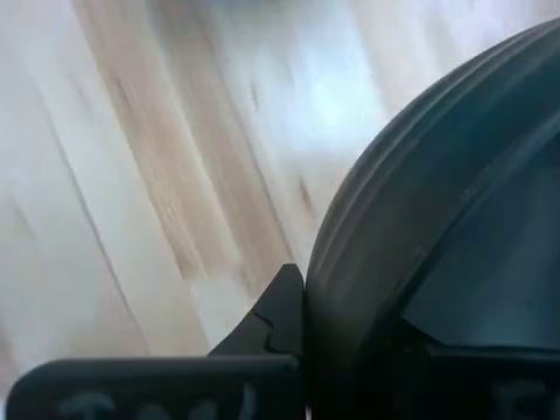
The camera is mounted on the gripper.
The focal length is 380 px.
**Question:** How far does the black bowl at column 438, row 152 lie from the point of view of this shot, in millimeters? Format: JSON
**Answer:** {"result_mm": 66}

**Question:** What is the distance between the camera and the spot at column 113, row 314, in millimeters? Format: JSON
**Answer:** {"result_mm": 268}

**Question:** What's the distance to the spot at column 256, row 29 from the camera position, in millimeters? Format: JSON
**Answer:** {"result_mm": 261}

